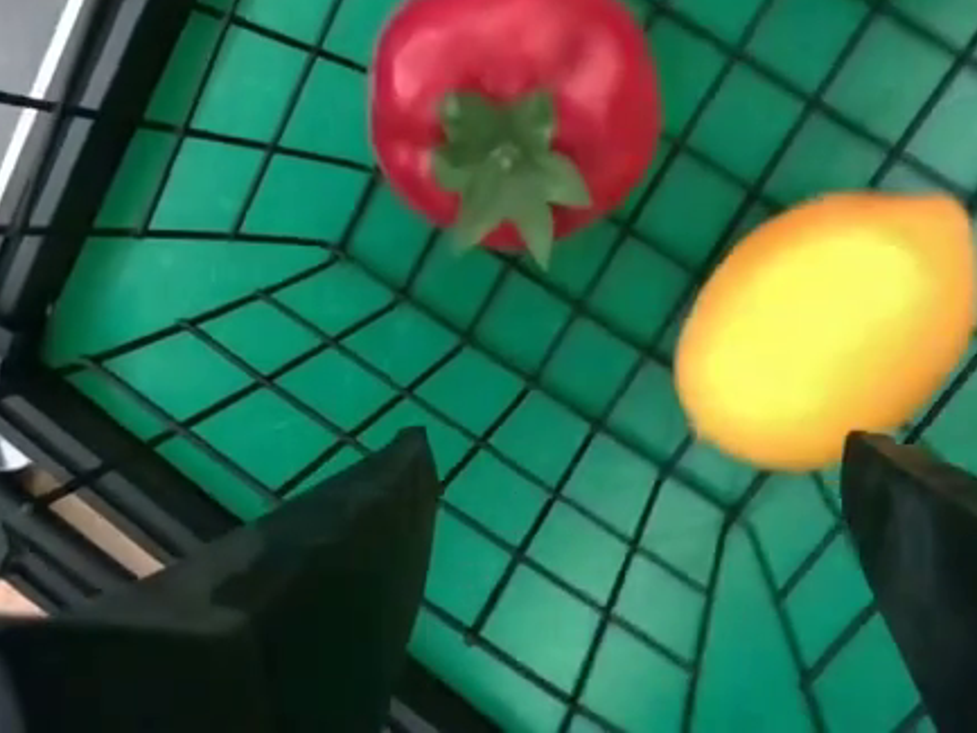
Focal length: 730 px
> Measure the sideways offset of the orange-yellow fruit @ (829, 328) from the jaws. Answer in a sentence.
The lateral shift required before the jaws line up with the orange-yellow fruit @ (829, 328) is 4 cm right.
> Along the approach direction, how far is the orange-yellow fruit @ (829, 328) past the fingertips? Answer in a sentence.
The axial distance from the jaws to the orange-yellow fruit @ (829, 328) is 4 cm.
